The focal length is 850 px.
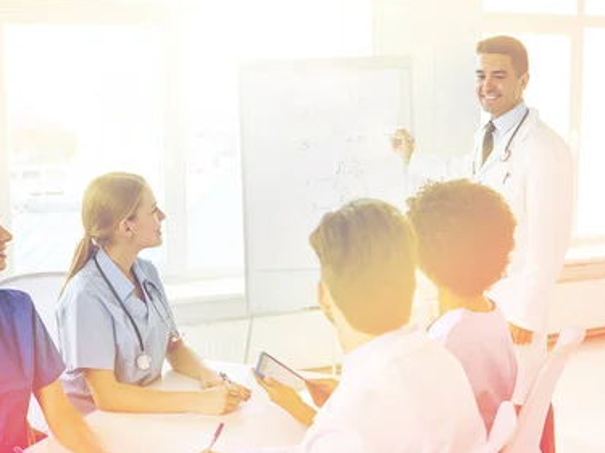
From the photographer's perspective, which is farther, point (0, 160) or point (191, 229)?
point (191, 229)

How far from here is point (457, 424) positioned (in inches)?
48.0

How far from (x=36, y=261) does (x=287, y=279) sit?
129 centimetres

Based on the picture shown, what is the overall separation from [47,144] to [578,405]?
284 cm

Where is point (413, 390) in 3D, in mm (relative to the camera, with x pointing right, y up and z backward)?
(157, -232, -1195)

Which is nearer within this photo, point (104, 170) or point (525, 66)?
point (525, 66)

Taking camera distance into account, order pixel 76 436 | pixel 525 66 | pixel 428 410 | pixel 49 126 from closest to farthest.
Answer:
pixel 428 410
pixel 76 436
pixel 525 66
pixel 49 126

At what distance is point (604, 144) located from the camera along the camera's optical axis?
18.6ft

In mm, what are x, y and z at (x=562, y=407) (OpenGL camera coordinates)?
(1250, -870, -4088)

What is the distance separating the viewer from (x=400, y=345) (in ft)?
4.11

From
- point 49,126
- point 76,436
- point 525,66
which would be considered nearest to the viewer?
point 76,436

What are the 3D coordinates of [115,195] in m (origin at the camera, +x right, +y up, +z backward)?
(-0.48, 0.08, -2.18)

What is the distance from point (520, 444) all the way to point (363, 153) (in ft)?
6.90

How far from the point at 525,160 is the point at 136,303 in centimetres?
150

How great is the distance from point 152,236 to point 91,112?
6.84ft

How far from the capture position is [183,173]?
4250mm

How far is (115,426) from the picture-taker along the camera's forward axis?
188 cm

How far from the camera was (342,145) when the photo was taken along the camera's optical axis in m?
3.50

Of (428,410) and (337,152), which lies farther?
(337,152)

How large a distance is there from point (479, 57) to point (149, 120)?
1774 millimetres

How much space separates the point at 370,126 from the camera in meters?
3.54

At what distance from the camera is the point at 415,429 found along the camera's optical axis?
1.16 m

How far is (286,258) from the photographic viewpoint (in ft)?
11.4
